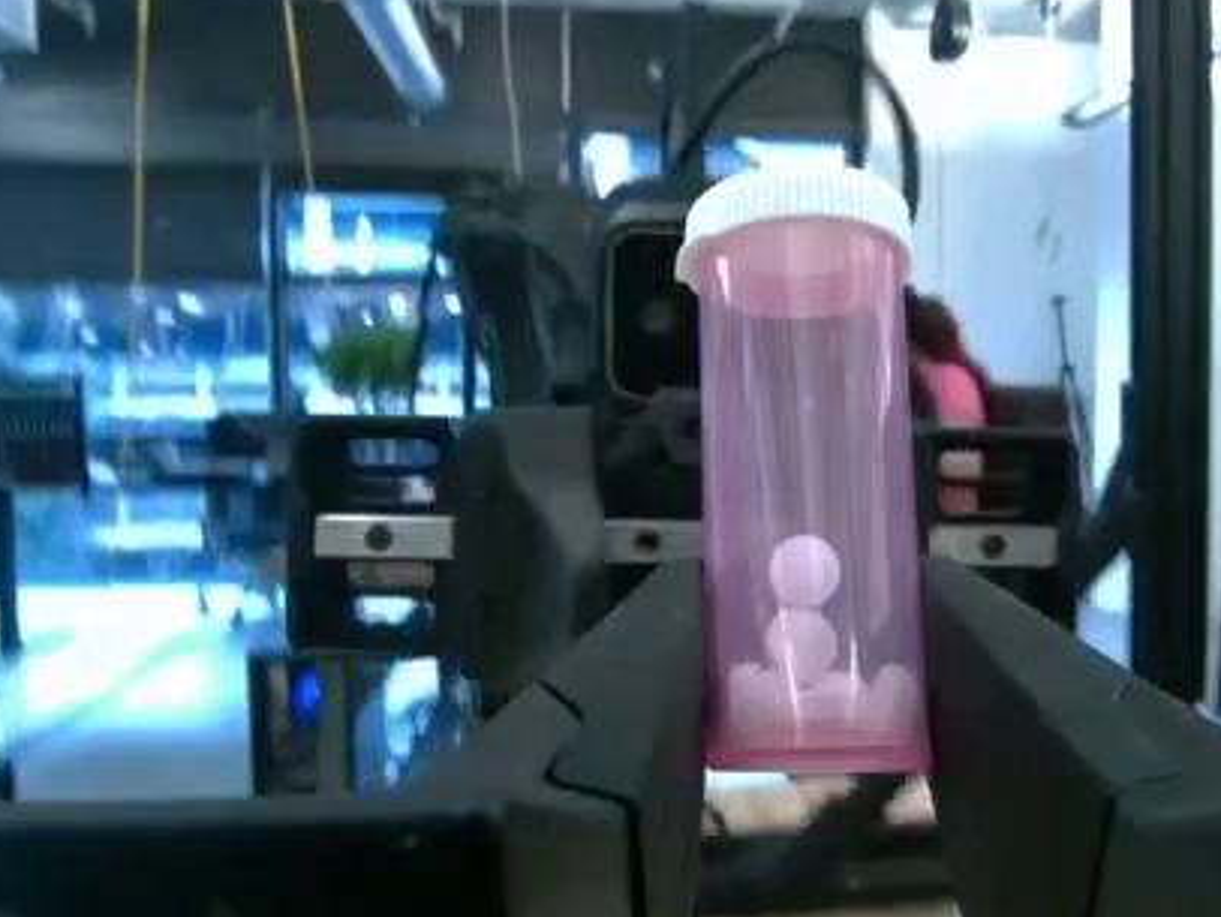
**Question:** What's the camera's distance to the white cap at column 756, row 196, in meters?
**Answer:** 0.103 meters.

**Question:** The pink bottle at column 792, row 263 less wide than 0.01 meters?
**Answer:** no

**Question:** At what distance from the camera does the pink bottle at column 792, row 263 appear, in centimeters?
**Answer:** Depth: 10.3 centimeters.

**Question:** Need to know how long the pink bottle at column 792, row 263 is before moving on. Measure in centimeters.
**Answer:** About 6.1 centimeters.

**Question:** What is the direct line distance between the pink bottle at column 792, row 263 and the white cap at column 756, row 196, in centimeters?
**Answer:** I'd say 0.8 centimeters.

